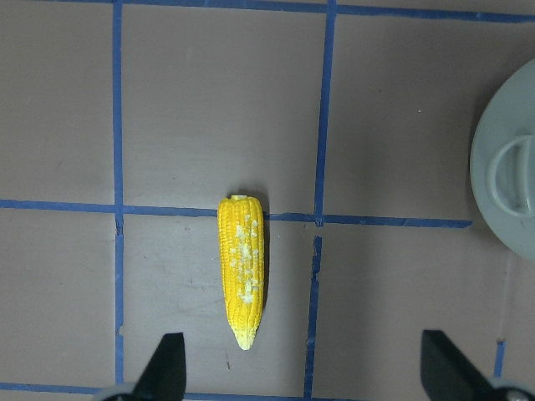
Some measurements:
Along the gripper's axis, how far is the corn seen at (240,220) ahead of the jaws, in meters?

Roughly 0.256 meters.

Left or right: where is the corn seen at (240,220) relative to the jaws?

Left.

